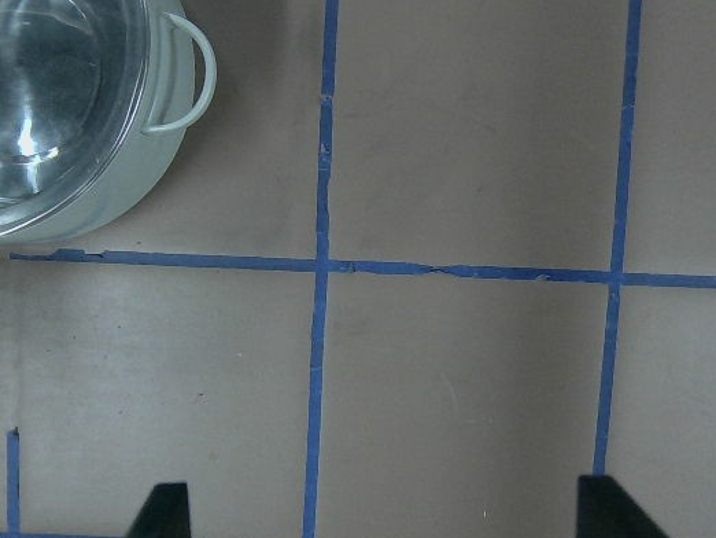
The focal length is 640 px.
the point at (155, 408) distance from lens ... 50.8 cm
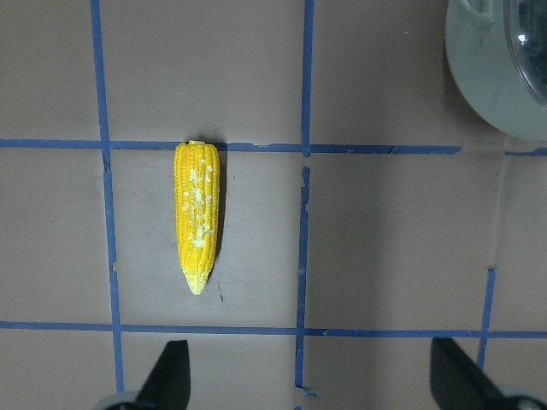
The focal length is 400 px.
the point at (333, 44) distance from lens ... 45.1 cm
